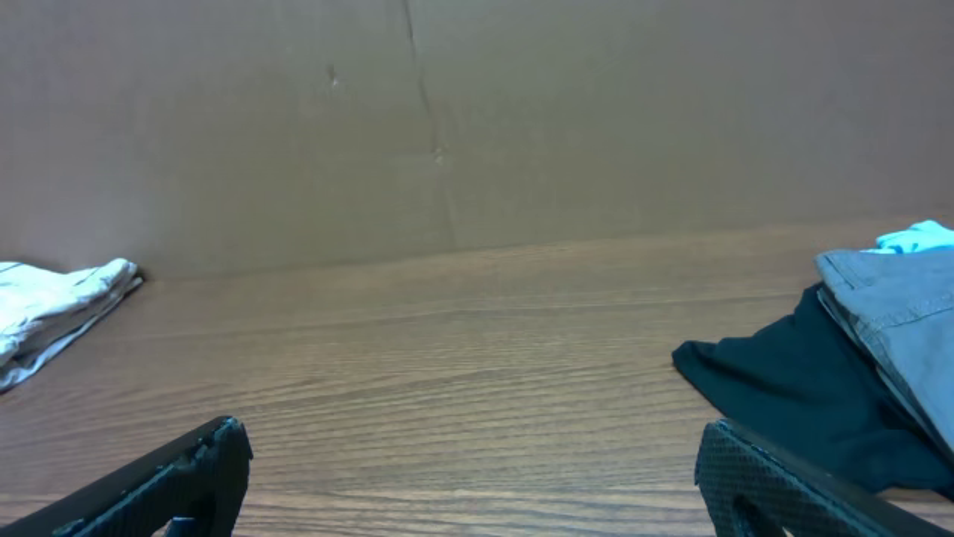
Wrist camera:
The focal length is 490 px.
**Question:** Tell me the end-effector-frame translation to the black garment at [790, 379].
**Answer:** 22.5 centimeters right, 14.3 centimeters down, 20.7 centimeters forward

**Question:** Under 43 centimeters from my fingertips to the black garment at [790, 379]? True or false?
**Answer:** True

